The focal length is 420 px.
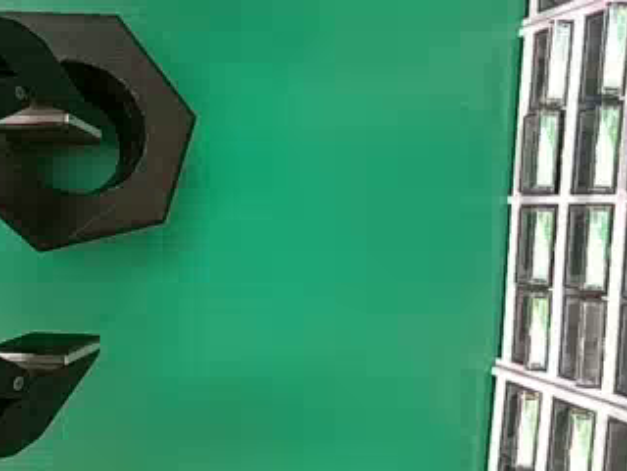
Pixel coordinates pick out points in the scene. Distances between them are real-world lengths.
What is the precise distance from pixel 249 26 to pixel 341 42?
7.3 cm

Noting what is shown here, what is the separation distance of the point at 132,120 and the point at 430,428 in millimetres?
349

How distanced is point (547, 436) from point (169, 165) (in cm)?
40.2

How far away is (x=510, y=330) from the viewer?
16.71 inches

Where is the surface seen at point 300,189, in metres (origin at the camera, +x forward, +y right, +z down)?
(0.280, -0.009, -0.030)

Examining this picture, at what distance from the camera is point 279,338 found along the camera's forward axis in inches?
10.84

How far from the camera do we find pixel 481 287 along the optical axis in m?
0.412

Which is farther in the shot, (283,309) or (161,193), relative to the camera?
(283,309)

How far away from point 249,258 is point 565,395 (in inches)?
12.26

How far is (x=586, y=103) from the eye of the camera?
0.375m

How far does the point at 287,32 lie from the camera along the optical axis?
266 millimetres

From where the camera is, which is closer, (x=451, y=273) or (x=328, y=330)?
(x=328, y=330)

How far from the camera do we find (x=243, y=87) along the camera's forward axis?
0.250m

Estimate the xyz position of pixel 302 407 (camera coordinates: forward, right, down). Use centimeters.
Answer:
(29.1, -0.8, 11.8)

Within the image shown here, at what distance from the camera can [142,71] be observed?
6.57 inches

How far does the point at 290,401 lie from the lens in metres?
0.284

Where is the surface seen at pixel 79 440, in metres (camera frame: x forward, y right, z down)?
(0.204, -0.119, 0.104)

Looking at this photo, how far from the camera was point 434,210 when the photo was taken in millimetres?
365

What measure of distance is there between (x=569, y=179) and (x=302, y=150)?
9.96 inches

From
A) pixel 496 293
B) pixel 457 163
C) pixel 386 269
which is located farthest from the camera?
pixel 496 293

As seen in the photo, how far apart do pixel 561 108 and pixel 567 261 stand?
5.34 inches

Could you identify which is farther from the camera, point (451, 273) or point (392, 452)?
point (451, 273)

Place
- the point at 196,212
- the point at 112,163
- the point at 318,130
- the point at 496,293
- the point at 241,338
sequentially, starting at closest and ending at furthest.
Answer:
the point at 112,163, the point at 196,212, the point at 241,338, the point at 318,130, the point at 496,293
